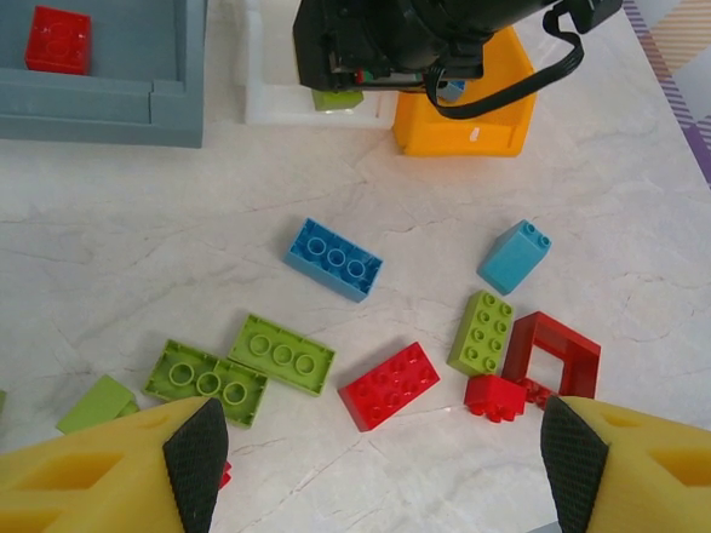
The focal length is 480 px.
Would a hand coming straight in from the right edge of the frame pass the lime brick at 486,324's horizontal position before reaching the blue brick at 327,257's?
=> yes
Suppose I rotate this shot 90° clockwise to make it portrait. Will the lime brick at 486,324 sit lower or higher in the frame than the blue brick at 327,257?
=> lower
